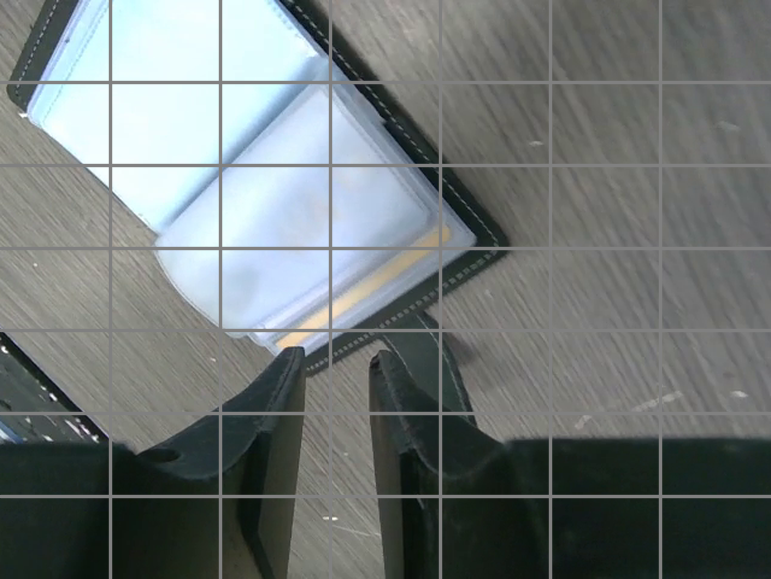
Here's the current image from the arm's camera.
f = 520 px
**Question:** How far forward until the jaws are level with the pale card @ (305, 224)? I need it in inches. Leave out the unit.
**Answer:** 1.8

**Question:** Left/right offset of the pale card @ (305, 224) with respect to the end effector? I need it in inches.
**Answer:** left: 0.4

